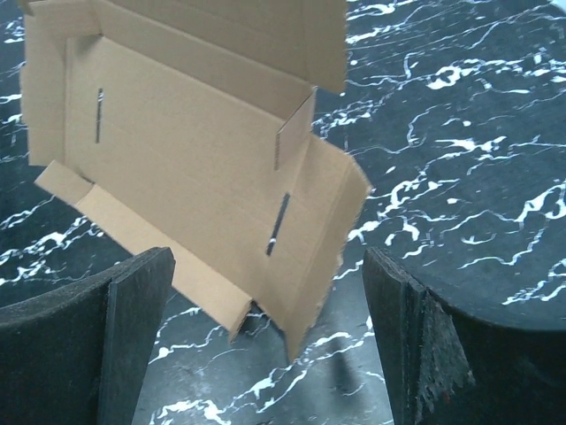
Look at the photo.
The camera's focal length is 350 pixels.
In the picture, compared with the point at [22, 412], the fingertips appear higher.
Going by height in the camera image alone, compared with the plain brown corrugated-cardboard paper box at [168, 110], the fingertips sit lower.
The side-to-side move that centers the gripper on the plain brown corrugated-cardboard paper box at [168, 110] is 7.4 cm to the left.
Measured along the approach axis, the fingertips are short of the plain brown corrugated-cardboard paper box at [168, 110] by 14.0 cm.
